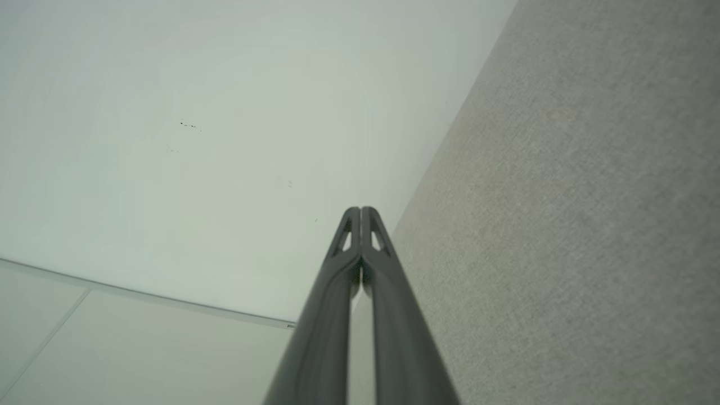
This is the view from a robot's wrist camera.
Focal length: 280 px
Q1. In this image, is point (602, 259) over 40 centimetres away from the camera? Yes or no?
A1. no

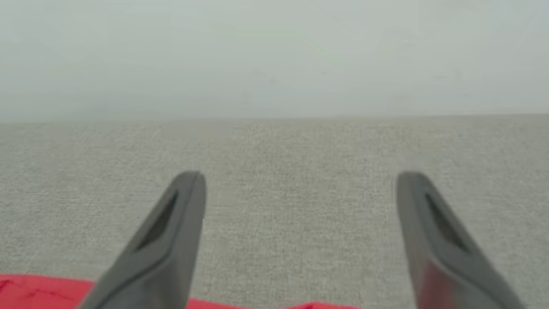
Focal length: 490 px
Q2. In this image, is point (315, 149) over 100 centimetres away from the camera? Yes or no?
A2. no

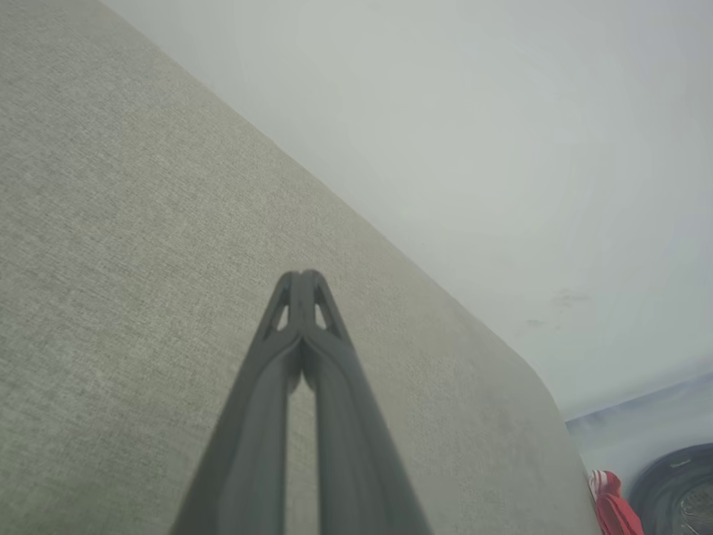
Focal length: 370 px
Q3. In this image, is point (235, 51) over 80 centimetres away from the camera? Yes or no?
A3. no

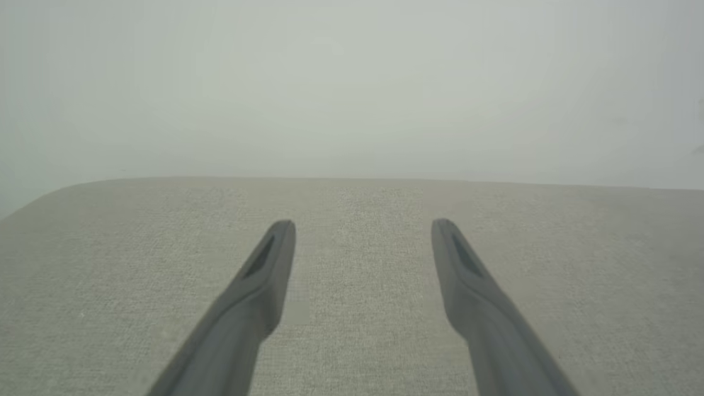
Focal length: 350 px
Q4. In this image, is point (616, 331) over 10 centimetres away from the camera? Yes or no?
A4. yes

